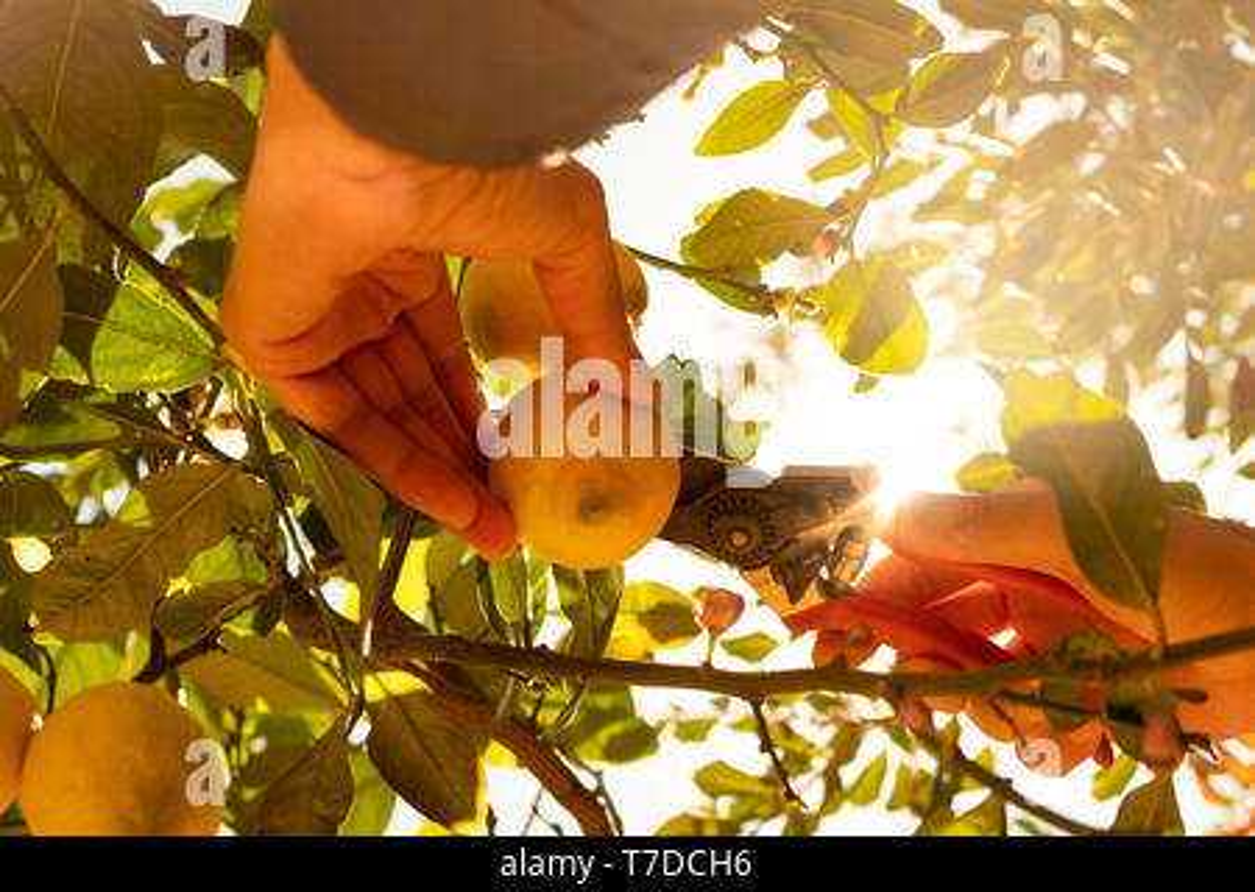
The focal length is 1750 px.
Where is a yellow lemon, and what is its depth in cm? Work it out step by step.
Location: (118, 767)
Edge pixels: (26, 765), (204, 767)
Apparent size = sqrt((204 - 26)**2 + (767 - 765)**2) = 178 px
Physical size ~ 5.9 cm
Depth = focal length * physical size / apparent size = 1750 * 5.9 / 178 = 58.0 cm
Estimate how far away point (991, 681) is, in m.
0.498
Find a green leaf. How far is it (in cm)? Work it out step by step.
Location: (1097, 489)
Edge pixels: (1030, 374), (1155, 614)
Apparent size = sqrt((1155 - 1030)**2 + (614 - 374)**2) = 271 px
Physical size ~ 7.8 cm
Depth = focal length * physical size / apparent size = 1750 * 7.8 / 271 = 50.4 cm
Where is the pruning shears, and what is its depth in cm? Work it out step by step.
Location: (779, 525)
Edge pixels: (676, 503), (868, 547)
Apparent size = sqrt((868 - 676)**2 + (547 - 503)**2) = 197 px
Physical size ~ 7.4 cm
Depth = focal length * physical size / apparent size = 1750 * 7.4 / 197 = 65.7 cm
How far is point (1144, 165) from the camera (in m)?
0.871
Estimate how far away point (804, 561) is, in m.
0.661
